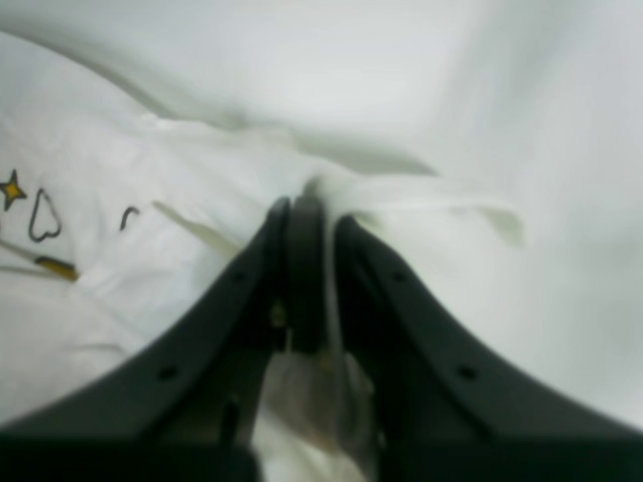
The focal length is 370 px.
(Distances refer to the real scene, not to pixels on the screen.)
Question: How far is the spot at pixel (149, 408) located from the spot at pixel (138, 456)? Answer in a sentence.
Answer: The distance from the spot at pixel (149, 408) to the spot at pixel (138, 456) is 0.4 inches.

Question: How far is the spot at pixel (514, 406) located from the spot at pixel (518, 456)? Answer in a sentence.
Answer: The distance from the spot at pixel (514, 406) to the spot at pixel (518, 456) is 0.5 inches.

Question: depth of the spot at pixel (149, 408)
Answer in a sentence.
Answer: Measured from the camera, the spot at pixel (149, 408) is 2.0 inches away.

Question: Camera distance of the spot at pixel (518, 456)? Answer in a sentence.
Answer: From the lens, the spot at pixel (518, 456) is about 1.5 inches away.

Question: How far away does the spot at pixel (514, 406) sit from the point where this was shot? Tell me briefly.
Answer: The depth of the spot at pixel (514, 406) is 2.0 inches.

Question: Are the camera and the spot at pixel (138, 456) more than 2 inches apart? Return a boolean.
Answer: false

